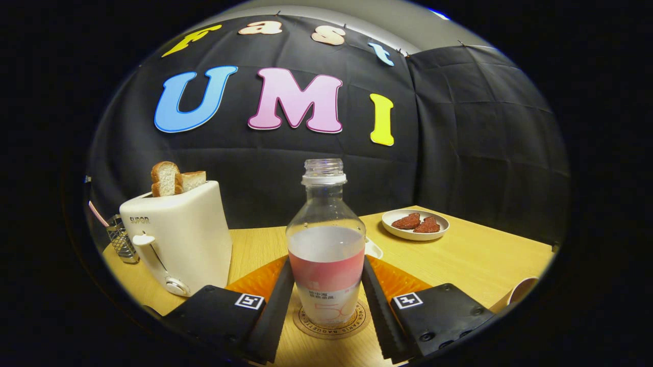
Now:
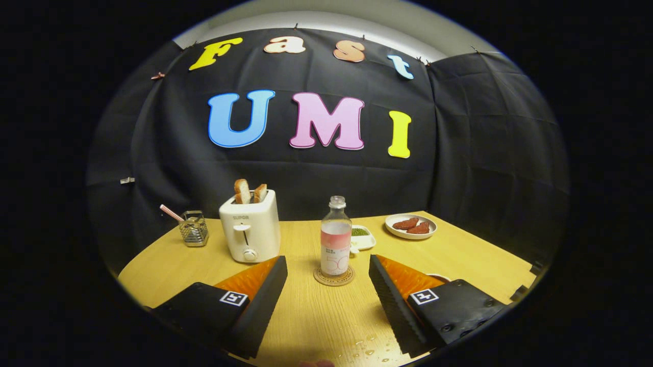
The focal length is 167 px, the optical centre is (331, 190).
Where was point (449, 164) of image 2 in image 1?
[434, 154]
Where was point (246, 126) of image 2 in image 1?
[196, 105]
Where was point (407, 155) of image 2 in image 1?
[391, 142]
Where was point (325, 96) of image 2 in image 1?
[297, 72]
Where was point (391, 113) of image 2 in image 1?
[372, 96]
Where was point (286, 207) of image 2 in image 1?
[245, 208]
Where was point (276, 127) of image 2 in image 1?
[234, 106]
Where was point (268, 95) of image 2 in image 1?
[229, 70]
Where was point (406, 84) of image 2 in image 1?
[387, 71]
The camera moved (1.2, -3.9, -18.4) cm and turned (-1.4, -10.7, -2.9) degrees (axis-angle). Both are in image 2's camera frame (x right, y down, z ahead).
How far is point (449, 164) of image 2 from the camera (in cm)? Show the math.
Same point in image 1: (434, 154)
Lens distortion: too large to triangulate
Depth ≈ 92.7 cm
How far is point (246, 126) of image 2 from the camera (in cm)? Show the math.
Same point in image 1: (196, 105)
Lens distortion: too large to triangulate
Depth ≈ 58.9 cm
